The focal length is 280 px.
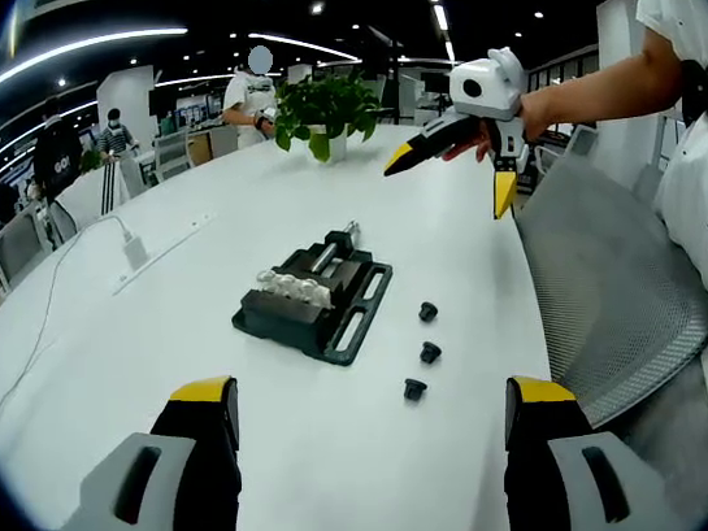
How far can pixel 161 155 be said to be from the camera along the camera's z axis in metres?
2.38

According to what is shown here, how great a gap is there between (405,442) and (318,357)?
10.6 cm

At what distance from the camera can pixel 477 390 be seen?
0.645 ft

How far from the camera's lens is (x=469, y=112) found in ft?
0.87

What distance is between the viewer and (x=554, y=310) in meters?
0.26

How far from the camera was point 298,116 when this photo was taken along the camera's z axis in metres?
0.71

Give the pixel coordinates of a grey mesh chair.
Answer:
(617, 288)

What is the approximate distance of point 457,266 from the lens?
345 mm

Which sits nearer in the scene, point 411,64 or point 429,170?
point 429,170

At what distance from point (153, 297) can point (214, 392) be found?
0.32 m

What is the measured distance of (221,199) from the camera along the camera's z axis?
615 mm

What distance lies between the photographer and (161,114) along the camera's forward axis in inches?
111.08

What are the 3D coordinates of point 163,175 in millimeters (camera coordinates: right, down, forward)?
(-2215, -1023, 2485)

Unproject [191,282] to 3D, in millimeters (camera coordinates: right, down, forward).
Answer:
(-228, 24, 337)

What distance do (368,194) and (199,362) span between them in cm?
46.9

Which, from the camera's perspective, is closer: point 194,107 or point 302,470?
point 302,470

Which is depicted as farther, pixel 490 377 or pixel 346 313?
pixel 346 313

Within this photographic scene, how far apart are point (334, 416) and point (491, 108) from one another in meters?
0.34
